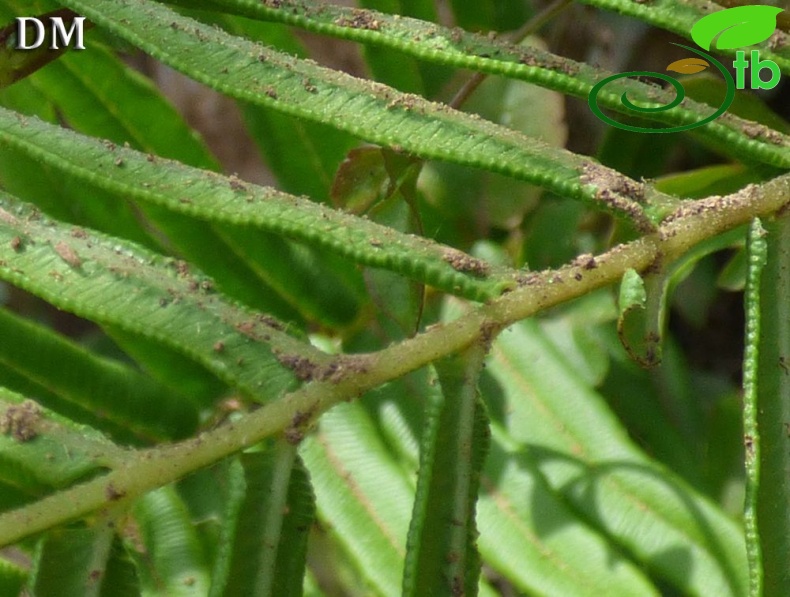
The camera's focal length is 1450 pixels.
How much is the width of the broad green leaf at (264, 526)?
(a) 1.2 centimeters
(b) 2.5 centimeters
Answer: a
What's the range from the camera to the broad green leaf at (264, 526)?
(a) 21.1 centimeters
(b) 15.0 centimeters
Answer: a
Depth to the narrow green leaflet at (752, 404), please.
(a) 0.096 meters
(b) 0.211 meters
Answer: b
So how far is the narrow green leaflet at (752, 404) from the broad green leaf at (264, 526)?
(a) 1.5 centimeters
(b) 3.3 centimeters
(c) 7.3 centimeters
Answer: c
